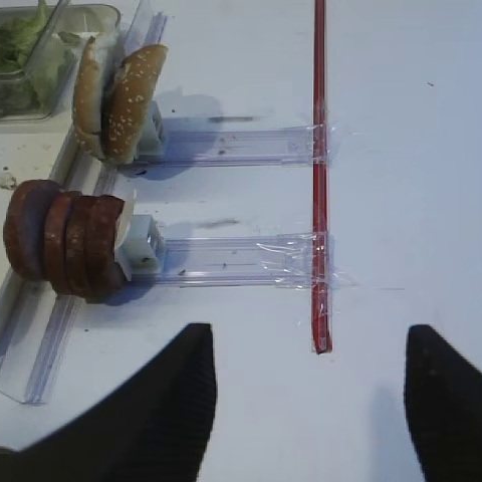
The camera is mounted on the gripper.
If this photo is mirrored horizontally, which side of the meat patties @ <62, 249> will the red strip @ <319, 172> be on, right or left?
=> left
Turn the picture a quarter turn counterclockwise: would the meat patties @ <62, 249> be above or below the red strip @ <319, 172>?
=> below
